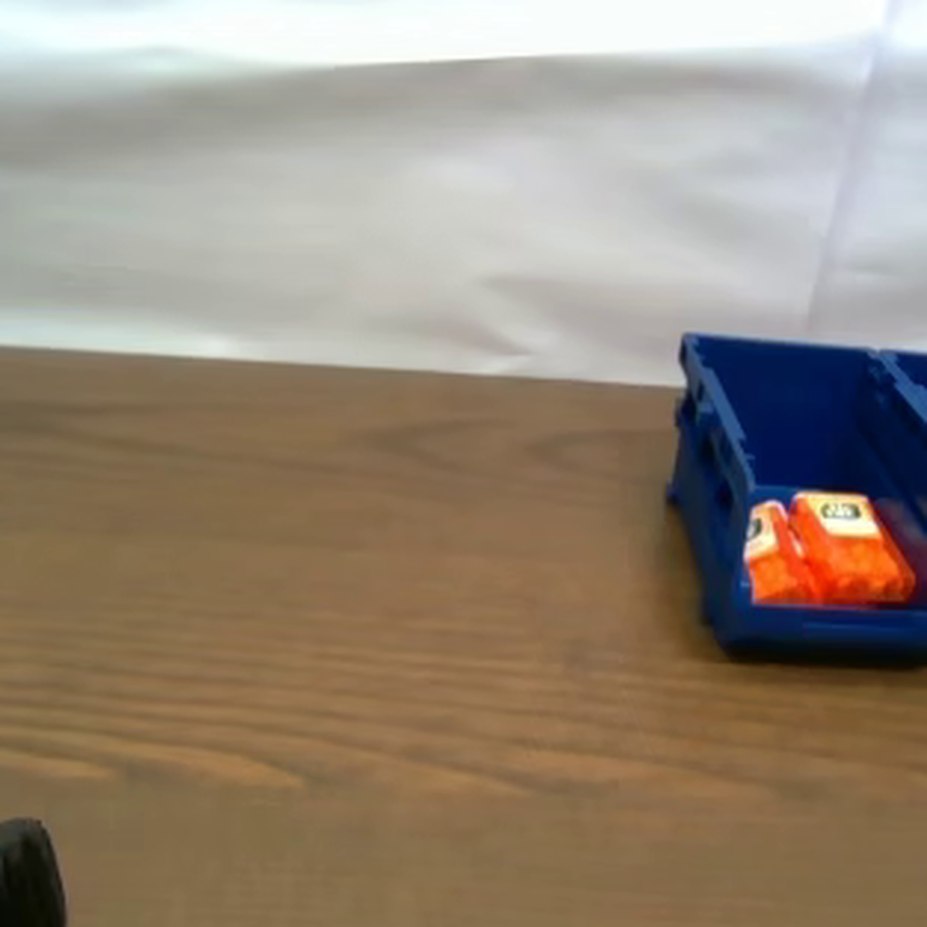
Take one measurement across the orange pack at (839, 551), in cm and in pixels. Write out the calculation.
Physical size ~ 3.6 cm
Edge pixels: (809, 564), (886, 533)
Size in the image = sqrt((886 - 809)**2 + (564 - 533)**2) = 83 px
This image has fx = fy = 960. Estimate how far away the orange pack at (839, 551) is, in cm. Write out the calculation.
Depth = focal length * physical size / size in the image = 960 * 3.6 / 83 = 41.6 cm
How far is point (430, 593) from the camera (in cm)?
41.3
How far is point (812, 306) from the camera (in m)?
0.579
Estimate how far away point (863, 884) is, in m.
0.300
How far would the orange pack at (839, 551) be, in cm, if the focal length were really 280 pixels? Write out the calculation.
Depth = focal length * physical size / size in the image = 280 * 3.6 / 83 = 12.1 cm
